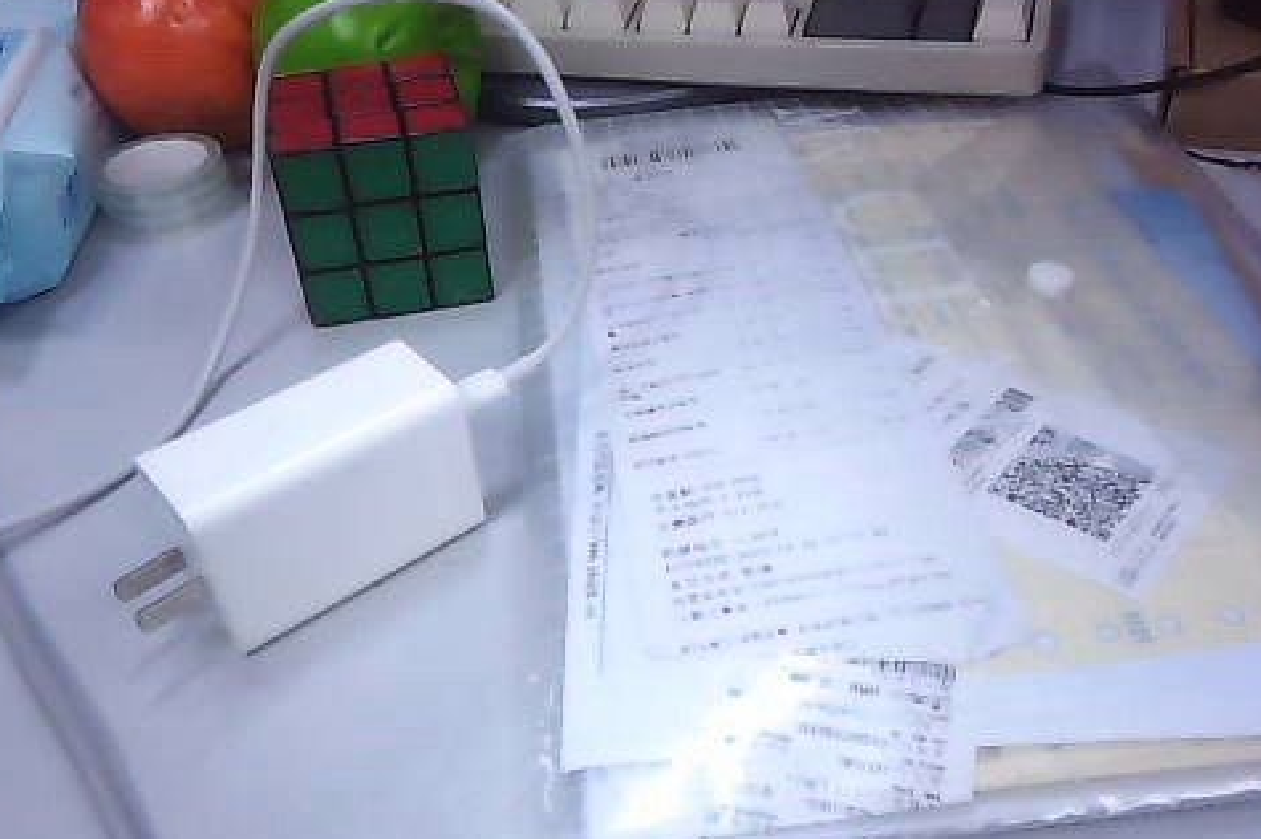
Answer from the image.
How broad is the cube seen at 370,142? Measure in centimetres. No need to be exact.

6 cm

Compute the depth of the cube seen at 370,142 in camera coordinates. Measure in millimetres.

343 mm

